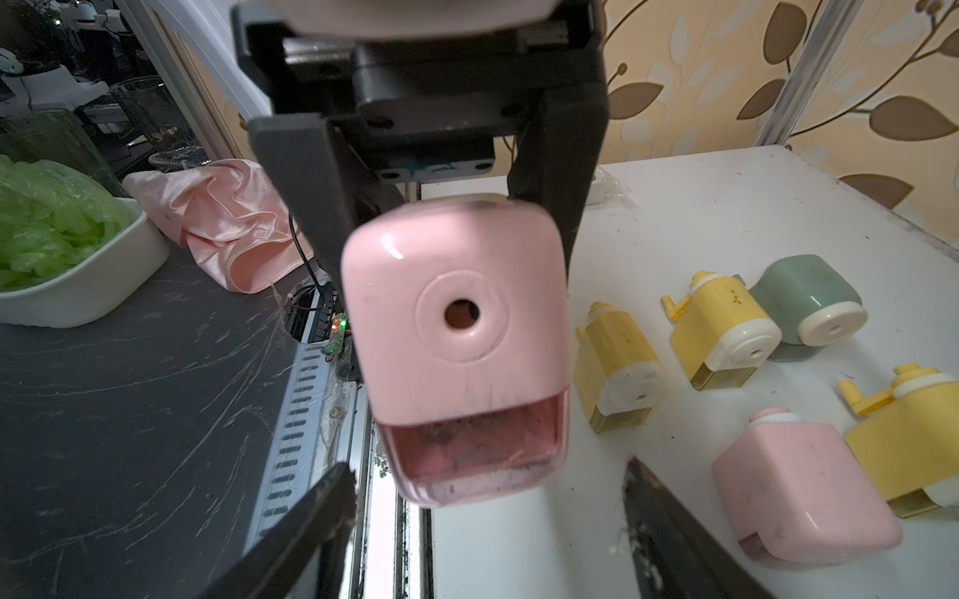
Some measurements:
- Let's figure out how wide the pink sharpener at [807, 510] is. (Unit: cm) Digits only.
= 8.9
- What distance separates the pink cloth at [215, 206] from the pink sharpener at [807, 510]? (Unit: cm) Digits only.
= 65.0
- The pink sharpener at [807, 510] or the pink cloth, farther from camera?
= pink cloth
